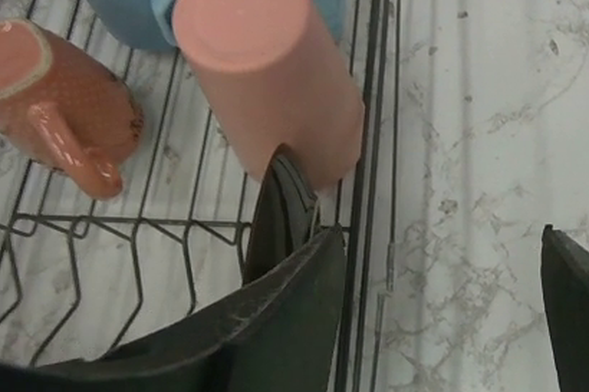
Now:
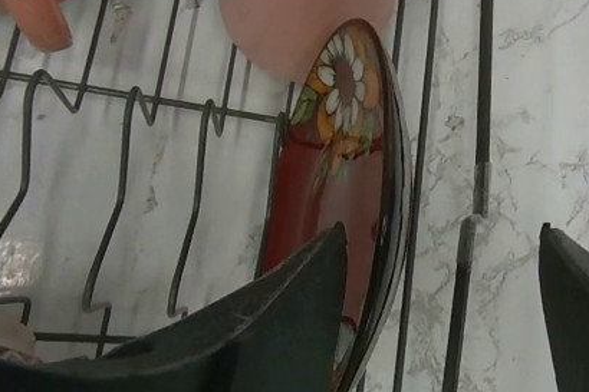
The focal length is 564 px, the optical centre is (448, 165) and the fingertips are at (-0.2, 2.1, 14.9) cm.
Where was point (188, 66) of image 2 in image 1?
[222, 193]
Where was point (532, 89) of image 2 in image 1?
[524, 165]
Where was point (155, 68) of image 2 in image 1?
[190, 198]
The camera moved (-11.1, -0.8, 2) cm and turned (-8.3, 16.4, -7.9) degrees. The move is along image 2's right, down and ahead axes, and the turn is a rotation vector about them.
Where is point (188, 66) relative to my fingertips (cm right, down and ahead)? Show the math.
Match in image 1: (222, 193)
Lens distortion: small
Without the rotation = (222, 193) rotated by (8.3, -16.4, 7.9) degrees = (5, 58)
Disparity in x = 5 - 188 = -183 px
Pixels from centre = 5 - 448 = -443 px
Depth = (focal length * move right - pixels from centre * move ahead) / disparity = (564 * (-11.1) - (-443) * 2) / (-183) = (-6260.4 - (-886)) / (-183) = -5374.4 / (-183) = 29.4 cm
Right of the camera = (x - centre x) * depth / focal length = (188 - 448) * 29.4 / 564 = -13.6 cm
Down from the camera = (y - centre y) * depth / focal length = (66 - 165) * 29.4 / 564 = -5.2 cm
Offset = (right, down, depth) - fingertips = (-13.6, -5.2, 29.4) - (-0.2, 2.1, 14.9) = (-13.4, -7.3, 14.5) cm
If I closed now, would that point be between the fingertips? no
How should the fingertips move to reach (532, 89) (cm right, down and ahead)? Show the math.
Match in image 1: (524, 165)
Lens distortion: small
Without the rotation = (524, 165) rotated by (8.3, -16.4, 7.9) degrees = (367, 82)
Disparity in x = 367 - 532 = -165 px
Pixels from centre = 367 - 448 = -81 px
Depth = (focal length * move right - pixels from centre * move ahead) / disparity = (564 * (-11.1) - (-81) * 2) / (-165) = (-6260.4 - (-162)) / (-165) = -6098.4 / (-165) = 37.0 cm
Right of the camera = (x - centre x) * depth / focal length = (532 - 448) * 37.0 / 564 = 5.5 cm
Down from the camera = (y - centre y) * depth / focal length = (89 - 165) * 37.0 / 564 = -5.0 cm
Offset = (right, down, depth) - fingertips = (5.5, -5.0, 37.0) - (-0.2, 2.1, 14.9) = (5.7, -7.1, 22.1) cm
If I closed now, would that point be between the fingertips? no
